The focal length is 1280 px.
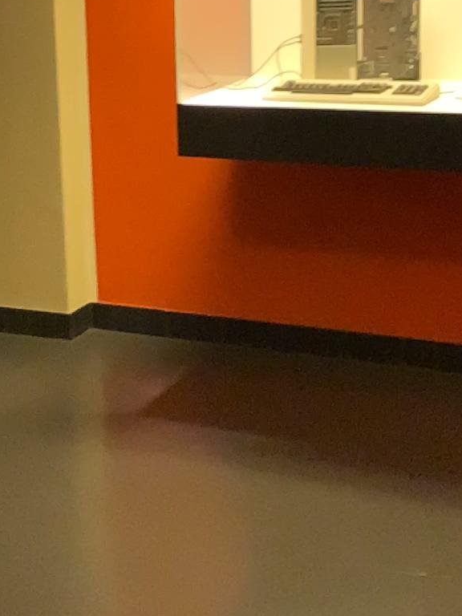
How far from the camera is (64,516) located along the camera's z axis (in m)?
3.11

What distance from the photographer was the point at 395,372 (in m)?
3.98

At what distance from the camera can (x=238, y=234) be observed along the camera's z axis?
4193mm

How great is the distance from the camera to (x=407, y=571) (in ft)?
9.39

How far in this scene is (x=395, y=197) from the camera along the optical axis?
3.96 meters

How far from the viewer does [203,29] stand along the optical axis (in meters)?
4.06

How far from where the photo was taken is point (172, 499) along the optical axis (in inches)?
126

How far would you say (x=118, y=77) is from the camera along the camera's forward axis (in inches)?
165

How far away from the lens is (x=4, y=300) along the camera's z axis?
174 inches
